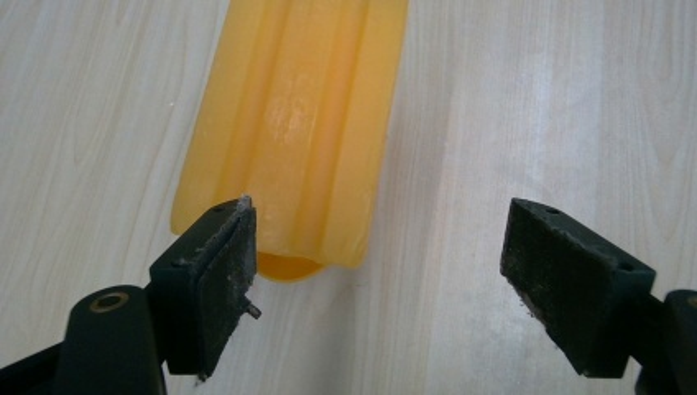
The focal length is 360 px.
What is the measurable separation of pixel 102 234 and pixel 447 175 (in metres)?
0.21

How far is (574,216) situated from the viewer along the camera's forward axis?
198 millimetres

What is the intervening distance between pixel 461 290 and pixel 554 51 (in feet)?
0.51

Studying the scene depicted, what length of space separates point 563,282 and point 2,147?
1.037 ft

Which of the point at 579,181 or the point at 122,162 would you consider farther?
the point at 122,162

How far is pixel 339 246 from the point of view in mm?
121

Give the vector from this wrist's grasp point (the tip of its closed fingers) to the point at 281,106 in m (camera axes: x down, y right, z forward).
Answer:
(-0.041, -0.034, 0.016)

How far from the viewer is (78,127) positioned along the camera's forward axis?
0.754 feet

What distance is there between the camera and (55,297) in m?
0.21

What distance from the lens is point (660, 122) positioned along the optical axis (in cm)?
20.5

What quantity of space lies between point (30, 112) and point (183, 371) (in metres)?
0.26

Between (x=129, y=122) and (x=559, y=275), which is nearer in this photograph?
(x=559, y=275)

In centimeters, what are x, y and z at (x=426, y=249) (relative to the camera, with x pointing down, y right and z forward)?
(2.9, 4.4, 20.0)

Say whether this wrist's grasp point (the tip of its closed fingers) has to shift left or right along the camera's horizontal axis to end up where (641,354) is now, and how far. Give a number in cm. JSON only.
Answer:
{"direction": "right", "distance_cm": 4.4}

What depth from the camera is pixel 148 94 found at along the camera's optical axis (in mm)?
231

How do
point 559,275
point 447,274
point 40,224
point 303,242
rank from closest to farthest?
point 559,275, point 303,242, point 447,274, point 40,224

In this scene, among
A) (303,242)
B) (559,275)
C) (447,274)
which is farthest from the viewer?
(447,274)

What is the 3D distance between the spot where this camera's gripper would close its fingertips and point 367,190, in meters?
0.01

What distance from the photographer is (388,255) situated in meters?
0.20

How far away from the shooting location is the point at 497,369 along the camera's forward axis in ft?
0.61

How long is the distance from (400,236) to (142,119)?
0.18 m

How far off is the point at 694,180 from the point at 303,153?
221mm

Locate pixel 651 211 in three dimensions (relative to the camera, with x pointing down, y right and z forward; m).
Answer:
(0.008, 0.168, 0.196)

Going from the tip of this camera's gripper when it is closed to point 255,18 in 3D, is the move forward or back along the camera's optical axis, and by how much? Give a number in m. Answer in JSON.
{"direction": "forward", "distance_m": 0.024}

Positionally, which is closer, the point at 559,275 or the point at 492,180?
the point at 559,275

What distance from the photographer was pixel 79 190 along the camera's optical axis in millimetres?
222

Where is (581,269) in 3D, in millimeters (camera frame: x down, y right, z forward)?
(14, 46, 71)
